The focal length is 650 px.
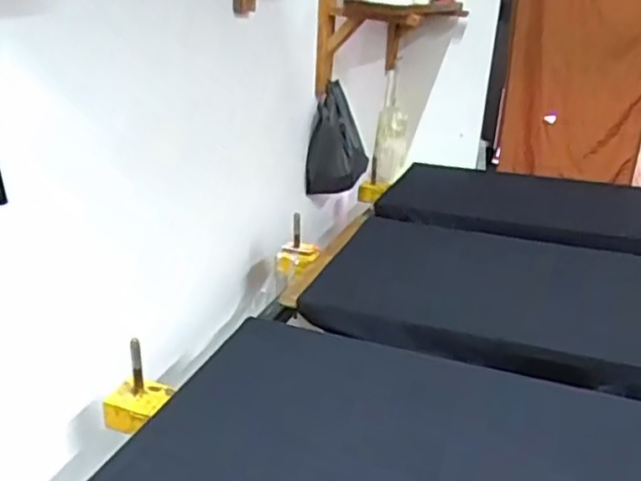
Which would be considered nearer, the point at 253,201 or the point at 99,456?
the point at 99,456

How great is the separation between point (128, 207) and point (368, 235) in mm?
505

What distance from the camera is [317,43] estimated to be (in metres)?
1.438

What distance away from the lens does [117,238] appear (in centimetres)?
114.9

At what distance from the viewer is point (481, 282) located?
1.429 metres

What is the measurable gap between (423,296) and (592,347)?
1.279ft

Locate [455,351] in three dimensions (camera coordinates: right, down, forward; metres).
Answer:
(0.197, 0.162, 0.949)

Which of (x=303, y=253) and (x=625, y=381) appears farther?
(x=303, y=253)

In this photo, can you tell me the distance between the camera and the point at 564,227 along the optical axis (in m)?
1.353

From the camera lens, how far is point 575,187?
154.0 centimetres

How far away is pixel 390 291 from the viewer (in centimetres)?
150.0

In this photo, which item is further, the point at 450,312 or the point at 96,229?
the point at 450,312

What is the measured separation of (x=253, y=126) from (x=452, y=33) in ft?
2.786

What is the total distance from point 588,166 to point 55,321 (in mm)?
1599

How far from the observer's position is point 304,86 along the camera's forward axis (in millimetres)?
1381

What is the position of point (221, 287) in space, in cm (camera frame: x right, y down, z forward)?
(-19.7, 9.3, 128.7)

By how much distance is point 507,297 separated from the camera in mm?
1436

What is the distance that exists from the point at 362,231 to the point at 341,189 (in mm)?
198

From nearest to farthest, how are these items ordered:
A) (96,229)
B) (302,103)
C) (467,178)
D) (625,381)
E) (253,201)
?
(625,381) → (96,229) → (253,201) → (302,103) → (467,178)

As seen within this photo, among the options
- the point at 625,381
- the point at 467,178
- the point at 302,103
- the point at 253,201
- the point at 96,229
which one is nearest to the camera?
the point at 625,381

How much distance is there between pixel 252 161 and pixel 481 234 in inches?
18.72

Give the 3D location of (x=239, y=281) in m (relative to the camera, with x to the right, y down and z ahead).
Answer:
(-0.164, 0.083, 1.317)

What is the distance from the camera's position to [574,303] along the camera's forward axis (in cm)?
136.7
